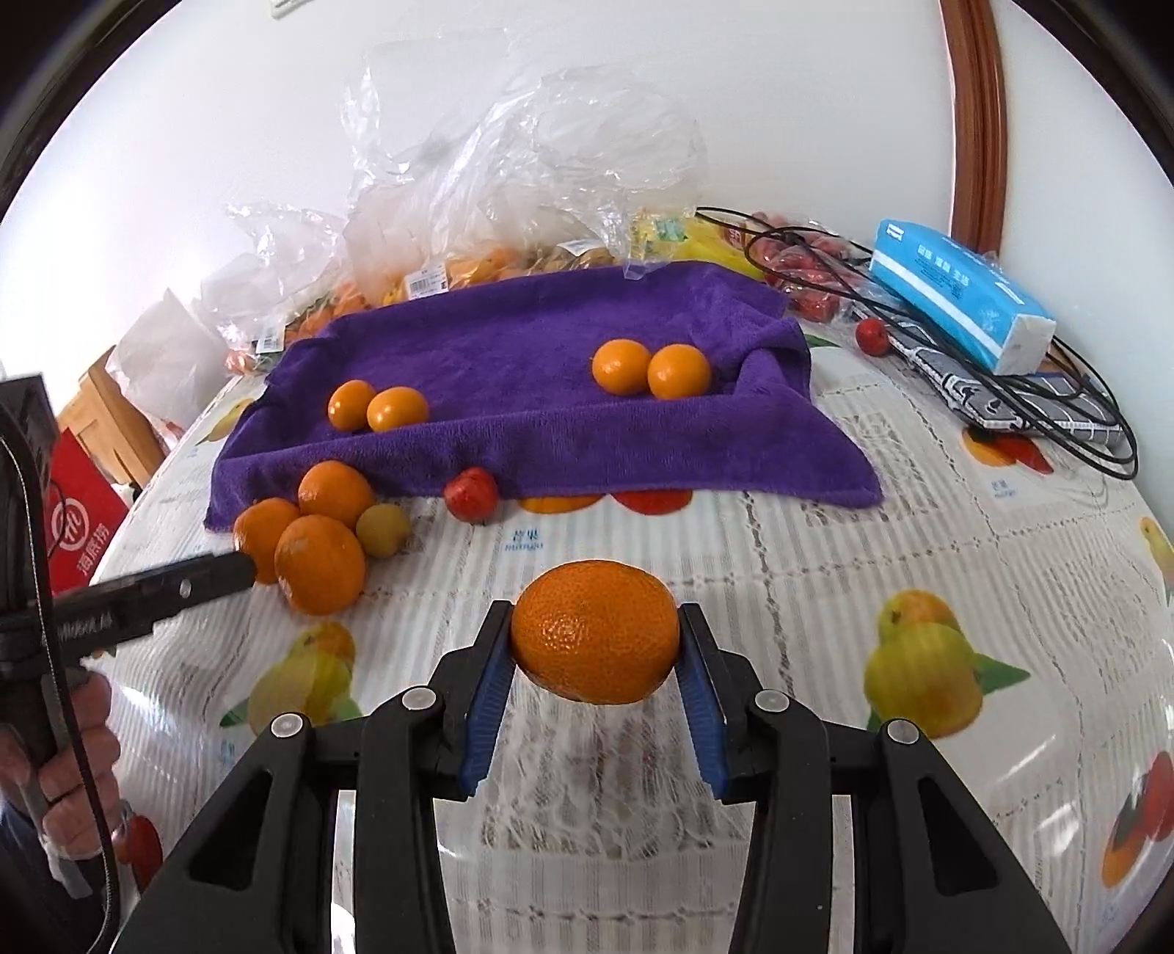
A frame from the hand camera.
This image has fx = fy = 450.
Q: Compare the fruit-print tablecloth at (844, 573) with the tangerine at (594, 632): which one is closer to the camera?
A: The tangerine
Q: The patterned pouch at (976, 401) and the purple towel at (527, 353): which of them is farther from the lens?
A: The purple towel
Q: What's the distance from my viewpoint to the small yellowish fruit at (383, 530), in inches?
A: Approximately 7.2 in
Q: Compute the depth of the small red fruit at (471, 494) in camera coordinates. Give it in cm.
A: Approximately 18.9 cm
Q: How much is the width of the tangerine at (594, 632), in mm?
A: Approximately 38 mm
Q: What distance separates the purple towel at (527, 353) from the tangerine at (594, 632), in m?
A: Approximately 0.251 m
